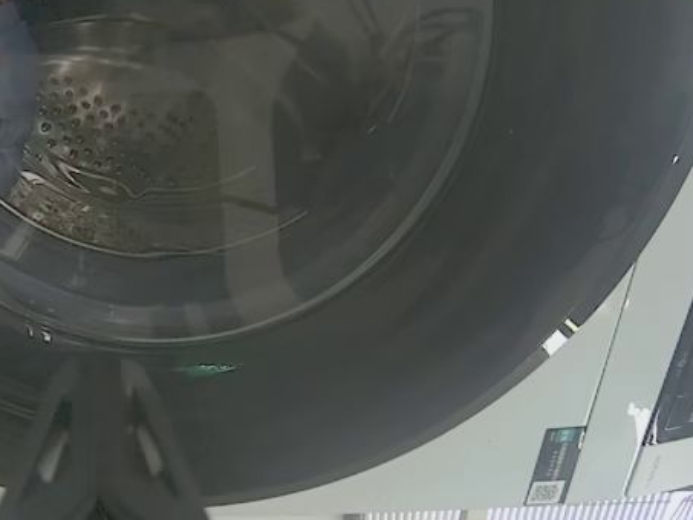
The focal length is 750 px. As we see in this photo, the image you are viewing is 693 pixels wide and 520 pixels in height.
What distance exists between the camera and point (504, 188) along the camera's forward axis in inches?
14.83

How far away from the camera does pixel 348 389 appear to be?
0.403 metres

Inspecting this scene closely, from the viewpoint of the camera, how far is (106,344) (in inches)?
15.30

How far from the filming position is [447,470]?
1.606 ft

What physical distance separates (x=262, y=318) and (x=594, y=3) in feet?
0.664

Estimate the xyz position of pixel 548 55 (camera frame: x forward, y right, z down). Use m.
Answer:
(0.350, 0.081, -0.085)

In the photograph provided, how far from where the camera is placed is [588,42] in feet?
1.127

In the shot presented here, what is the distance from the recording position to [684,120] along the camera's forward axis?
35.7 centimetres

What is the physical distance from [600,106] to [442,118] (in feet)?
0.209

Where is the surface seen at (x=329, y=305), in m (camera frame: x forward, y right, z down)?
(0.400, -0.009, 0.024)

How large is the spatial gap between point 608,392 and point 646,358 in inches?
1.09

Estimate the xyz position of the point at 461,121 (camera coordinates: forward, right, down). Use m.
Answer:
(0.375, 0.050, -0.063)

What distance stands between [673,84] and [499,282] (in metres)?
0.107

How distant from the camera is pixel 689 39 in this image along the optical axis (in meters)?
0.342

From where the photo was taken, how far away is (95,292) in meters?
0.397

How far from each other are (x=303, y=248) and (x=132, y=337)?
10.3 centimetres

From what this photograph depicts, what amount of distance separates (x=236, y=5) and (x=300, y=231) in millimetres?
117

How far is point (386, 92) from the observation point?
377mm
